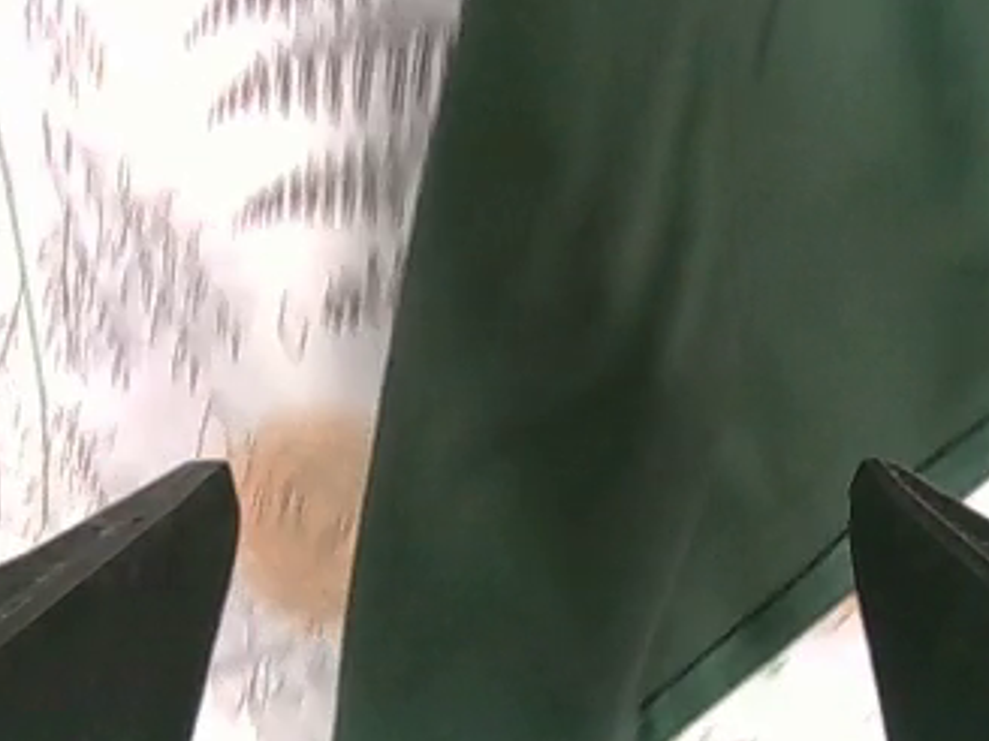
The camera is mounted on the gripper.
Horizontally speaking, is the dark green napkin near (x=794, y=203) right of the tool tip? -> yep
Along the approach axis only, how far from the fingertips to the dark green napkin? -> 6.0 cm
